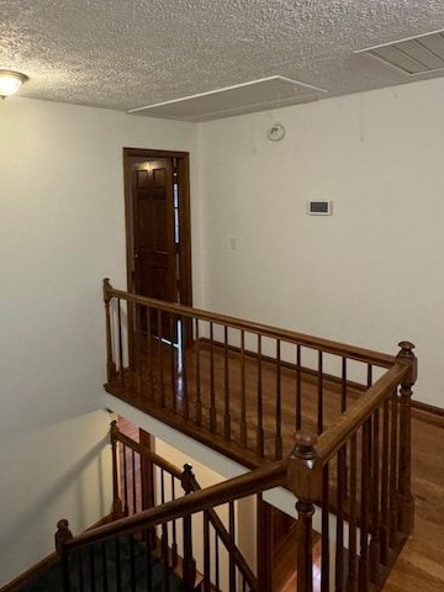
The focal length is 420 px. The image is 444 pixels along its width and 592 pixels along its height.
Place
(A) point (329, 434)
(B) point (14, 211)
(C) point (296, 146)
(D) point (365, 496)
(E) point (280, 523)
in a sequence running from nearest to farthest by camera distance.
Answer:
(A) point (329, 434)
(D) point (365, 496)
(B) point (14, 211)
(C) point (296, 146)
(E) point (280, 523)

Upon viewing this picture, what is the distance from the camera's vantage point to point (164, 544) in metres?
2.32

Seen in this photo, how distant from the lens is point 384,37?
2.07 meters

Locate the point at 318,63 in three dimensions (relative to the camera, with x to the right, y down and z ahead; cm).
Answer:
(56, -137, 242)

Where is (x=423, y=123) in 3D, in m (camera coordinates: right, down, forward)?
(1.35, -1.20, 3.00)

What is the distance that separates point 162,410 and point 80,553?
105cm

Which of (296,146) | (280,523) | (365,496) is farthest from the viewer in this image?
(280,523)

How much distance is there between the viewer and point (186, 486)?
248 cm

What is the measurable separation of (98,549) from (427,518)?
2.64 meters

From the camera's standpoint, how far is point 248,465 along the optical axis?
275cm

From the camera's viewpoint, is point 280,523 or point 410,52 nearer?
point 410,52

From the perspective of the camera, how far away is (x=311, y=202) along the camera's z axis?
11.7 feet

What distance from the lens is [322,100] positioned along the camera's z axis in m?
3.34

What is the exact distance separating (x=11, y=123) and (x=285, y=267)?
98.8 inches

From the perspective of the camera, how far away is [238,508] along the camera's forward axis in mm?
4727

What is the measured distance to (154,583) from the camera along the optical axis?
3.44 m

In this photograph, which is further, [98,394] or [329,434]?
[98,394]

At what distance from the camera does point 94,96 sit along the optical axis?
9.23 feet

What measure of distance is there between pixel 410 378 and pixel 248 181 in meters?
2.37

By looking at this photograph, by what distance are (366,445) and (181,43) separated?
6.35ft

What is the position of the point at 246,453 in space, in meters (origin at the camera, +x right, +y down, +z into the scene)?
(0.11, 0.91, 2.80)

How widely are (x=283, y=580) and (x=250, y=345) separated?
2378 mm

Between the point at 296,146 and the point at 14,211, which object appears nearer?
the point at 14,211
